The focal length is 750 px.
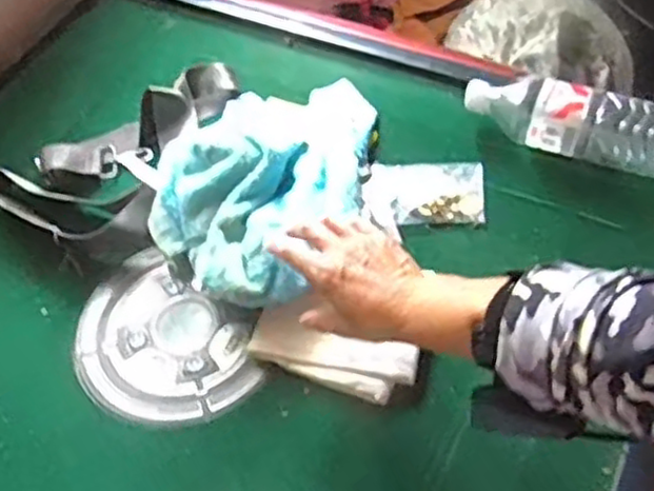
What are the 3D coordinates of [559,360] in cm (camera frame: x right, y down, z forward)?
(13.0, 6.4, 41.3)

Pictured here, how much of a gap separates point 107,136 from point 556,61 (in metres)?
0.645

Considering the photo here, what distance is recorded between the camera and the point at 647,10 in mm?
1426

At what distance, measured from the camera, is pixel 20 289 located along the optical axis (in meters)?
0.733

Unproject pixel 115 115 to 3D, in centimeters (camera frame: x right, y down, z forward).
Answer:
(-24.2, -14.9, 87.3)

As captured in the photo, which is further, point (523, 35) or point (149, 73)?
point (523, 35)

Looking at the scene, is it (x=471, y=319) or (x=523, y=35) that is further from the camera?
(x=523, y=35)

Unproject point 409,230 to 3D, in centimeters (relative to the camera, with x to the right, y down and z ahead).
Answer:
(8.0, -1.5, 72.7)

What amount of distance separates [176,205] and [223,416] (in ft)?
0.674

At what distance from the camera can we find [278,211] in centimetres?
68.6

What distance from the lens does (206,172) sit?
0.707 metres

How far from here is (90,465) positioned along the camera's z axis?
0.623 metres

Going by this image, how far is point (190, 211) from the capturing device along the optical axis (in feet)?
2.317

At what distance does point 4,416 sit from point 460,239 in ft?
1.427

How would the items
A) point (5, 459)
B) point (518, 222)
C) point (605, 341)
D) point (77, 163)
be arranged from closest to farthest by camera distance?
point (605, 341) → point (5, 459) → point (518, 222) → point (77, 163)

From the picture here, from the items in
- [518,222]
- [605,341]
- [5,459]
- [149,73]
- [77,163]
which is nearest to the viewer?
[605,341]

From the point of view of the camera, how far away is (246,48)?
3.006ft

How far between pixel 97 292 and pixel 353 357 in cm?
26.0

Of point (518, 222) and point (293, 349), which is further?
point (518, 222)

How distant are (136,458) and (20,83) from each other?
1.722 ft

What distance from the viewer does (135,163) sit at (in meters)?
0.742

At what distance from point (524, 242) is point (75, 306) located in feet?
1.405

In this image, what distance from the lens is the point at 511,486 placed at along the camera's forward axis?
0.562 meters
